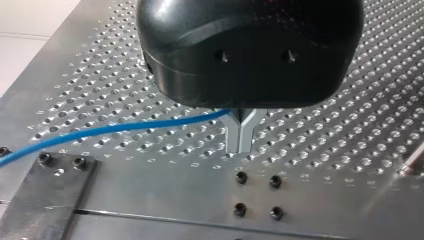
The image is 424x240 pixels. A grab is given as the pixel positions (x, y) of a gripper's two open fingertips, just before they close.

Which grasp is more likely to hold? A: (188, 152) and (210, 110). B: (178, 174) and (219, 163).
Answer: A

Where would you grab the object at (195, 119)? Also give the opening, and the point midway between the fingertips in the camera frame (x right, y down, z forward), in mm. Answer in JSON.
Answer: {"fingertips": [[133, 117], [212, 134]], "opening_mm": 78, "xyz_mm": [-40, 0, 288]}

